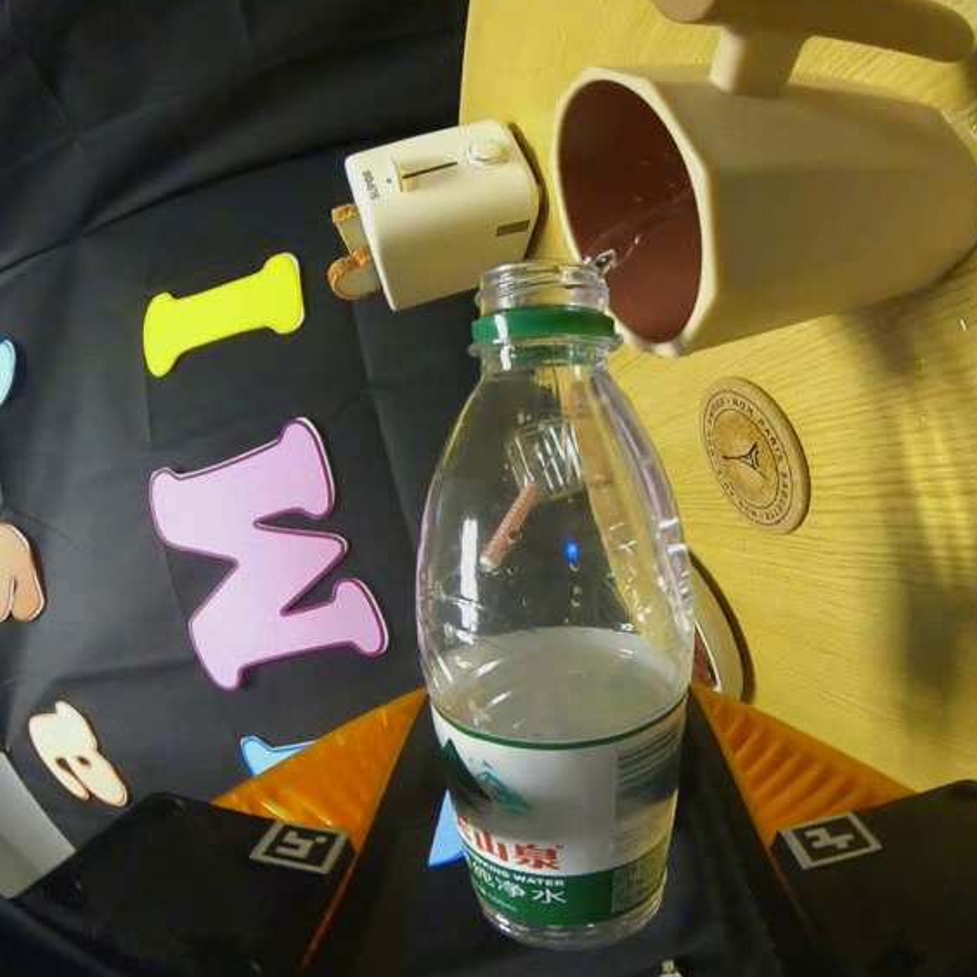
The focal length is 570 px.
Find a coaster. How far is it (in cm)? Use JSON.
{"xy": [750, 439], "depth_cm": 29.7}
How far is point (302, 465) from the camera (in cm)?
69.7
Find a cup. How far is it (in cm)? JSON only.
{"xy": [773, 193], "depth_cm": 9.2}
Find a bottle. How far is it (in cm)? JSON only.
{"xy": [549, 556], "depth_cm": 10.1}
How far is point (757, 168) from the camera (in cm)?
8.8
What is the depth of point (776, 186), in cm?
9.2
